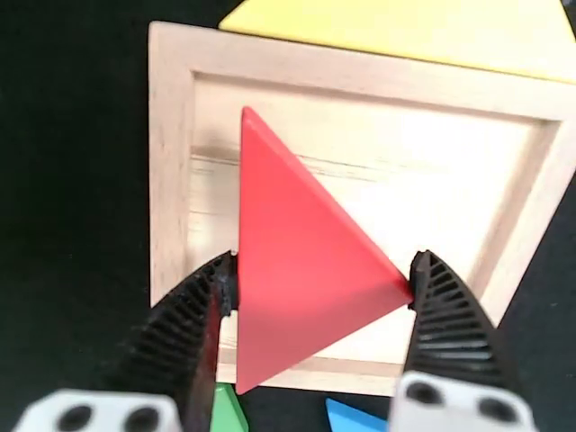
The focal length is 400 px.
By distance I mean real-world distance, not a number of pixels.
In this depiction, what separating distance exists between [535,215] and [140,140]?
0.123 metres

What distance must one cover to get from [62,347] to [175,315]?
0.089m

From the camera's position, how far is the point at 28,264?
0.457 ft

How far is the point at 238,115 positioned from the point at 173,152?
2.2 centimetres

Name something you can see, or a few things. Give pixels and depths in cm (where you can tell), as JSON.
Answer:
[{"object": "red triangle", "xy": [297, 269]}, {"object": "square wooden tray", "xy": [171, 135], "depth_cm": 11.5}]

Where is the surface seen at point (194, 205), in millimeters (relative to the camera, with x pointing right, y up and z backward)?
(-32, 3, -127)

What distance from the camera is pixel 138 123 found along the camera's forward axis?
11.8cm

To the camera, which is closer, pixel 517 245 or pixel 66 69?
pixel 66 69

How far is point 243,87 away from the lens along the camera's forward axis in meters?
0.112

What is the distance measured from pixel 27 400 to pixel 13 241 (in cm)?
7.9

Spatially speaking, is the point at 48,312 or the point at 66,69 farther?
the point at 48,312

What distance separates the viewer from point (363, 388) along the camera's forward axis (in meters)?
0.167

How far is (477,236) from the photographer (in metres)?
0.135

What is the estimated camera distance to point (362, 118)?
4.58 inches

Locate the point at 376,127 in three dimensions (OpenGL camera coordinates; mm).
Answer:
(23, 26, -117)

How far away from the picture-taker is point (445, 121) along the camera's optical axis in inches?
4.61

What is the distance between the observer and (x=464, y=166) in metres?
0.123
